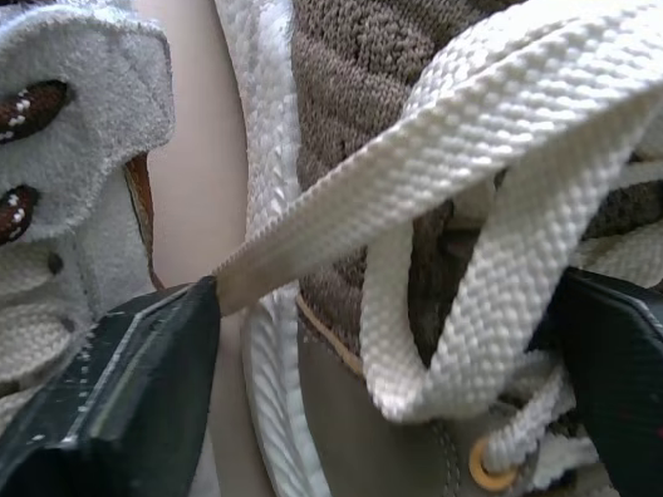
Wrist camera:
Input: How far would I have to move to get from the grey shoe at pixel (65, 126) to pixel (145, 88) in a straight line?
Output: 0.016 meters
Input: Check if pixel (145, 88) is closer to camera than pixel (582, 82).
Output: no
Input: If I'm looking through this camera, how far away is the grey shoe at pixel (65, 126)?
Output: 0.073 meters
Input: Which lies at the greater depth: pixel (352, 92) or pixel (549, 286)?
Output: pixel (352, 92)
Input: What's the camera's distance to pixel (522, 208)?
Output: 0.069 meters
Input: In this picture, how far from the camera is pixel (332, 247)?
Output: 0.080 meters
